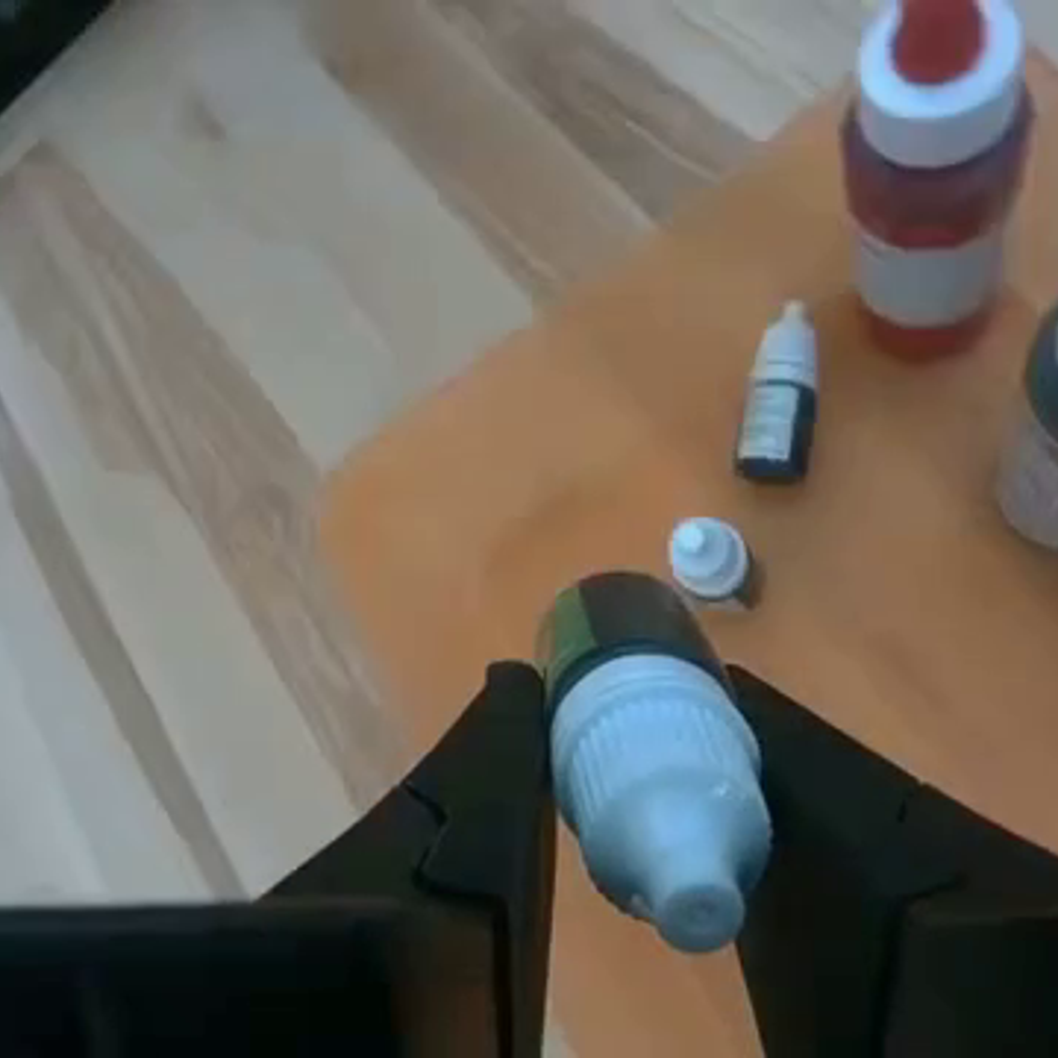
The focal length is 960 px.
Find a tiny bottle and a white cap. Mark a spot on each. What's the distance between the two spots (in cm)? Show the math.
Tiny bottle: at (783, 380), depth: about 24.3 cm
White cap: at (653, 739), depth: about 8.0 cm
Difference across the image: about 7.7 cm
Depth difference = 24.3 - 8.0 = 16.3 cm
Total distance = sqrt(difference across the image^2 + depth difference^2) = sqrt(7.7^2 + 16.3^2) = 18.0 cm
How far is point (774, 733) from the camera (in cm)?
8.6
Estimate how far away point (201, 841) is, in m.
0.291
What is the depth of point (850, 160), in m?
0.188
